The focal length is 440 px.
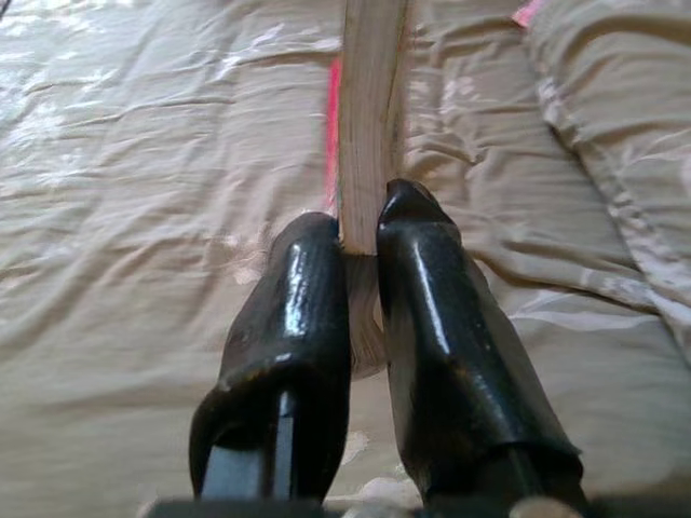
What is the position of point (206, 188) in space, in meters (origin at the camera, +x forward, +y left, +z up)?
(0.484, 0.152, 0.075)

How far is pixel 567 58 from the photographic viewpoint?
469mm

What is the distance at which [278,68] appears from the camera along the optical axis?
1.995ft

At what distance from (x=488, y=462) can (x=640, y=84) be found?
18.20 inches

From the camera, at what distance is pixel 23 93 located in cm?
60.6

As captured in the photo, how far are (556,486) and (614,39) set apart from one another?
20.10 inches

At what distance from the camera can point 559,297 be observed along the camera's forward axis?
0.372m

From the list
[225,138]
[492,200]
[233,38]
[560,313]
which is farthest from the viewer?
[233,38]

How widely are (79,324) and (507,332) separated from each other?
424 mm

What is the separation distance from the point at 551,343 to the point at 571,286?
0.062 m

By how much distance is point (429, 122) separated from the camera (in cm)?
52.6

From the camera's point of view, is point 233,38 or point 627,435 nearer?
point 627,435

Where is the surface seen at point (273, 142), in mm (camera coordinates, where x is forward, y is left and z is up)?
(523, 83, 136)

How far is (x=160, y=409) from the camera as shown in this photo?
348mm

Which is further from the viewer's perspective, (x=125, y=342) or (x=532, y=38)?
(x=532, y=38)

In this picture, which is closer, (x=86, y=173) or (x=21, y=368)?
(x=21, y=368)

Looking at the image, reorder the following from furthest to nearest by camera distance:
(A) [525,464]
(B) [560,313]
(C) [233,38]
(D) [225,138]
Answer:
(C) [233,38] > (D) [225,138] > (B) [560,313] > (A) [525,464]

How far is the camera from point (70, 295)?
1.358 ft

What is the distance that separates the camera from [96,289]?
0.415 meters

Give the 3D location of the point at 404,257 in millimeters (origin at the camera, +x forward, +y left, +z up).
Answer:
(69, -10, 0)

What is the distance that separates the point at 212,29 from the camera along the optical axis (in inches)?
26.39

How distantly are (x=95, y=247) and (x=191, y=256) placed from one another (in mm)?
106

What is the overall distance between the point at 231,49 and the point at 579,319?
58.8 cm
